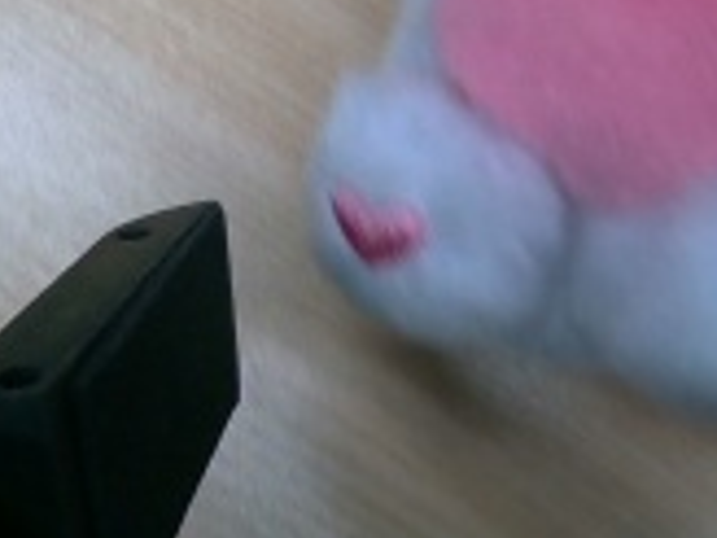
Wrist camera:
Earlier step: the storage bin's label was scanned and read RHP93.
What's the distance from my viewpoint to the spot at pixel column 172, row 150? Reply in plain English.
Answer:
Estimated at 12.5 cm.
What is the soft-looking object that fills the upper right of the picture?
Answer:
It is part of a plush toy.
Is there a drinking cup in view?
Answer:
No, there is no drinking cup in view.
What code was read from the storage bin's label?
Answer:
RHP93
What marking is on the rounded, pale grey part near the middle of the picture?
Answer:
A small pink heart
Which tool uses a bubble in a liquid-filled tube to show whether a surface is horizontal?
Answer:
A spirit level
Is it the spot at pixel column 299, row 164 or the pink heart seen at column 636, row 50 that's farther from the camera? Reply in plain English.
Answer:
I'd go with the spot at pixel column 299, row 164.
